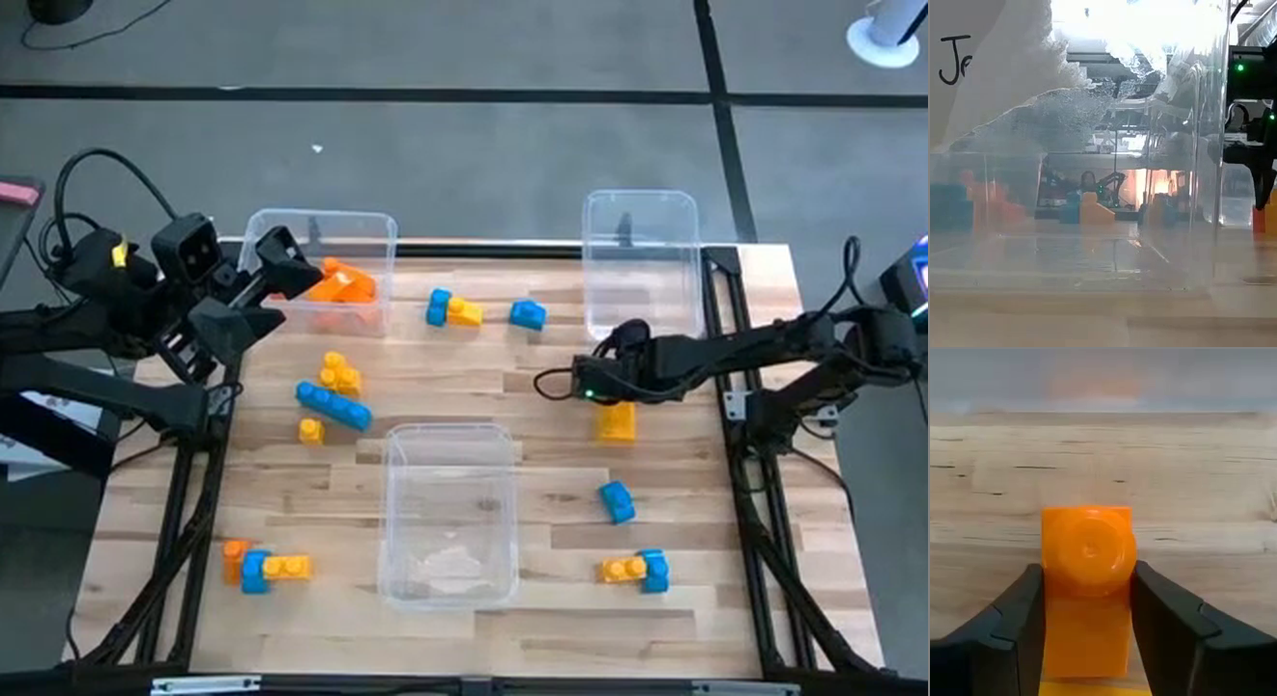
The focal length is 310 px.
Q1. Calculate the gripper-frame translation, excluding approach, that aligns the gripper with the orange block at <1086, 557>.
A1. Shift it 2 millimetres to the left and 11 millimetres up.

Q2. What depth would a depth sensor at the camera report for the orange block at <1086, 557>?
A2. About 98 millimetres from the camera.

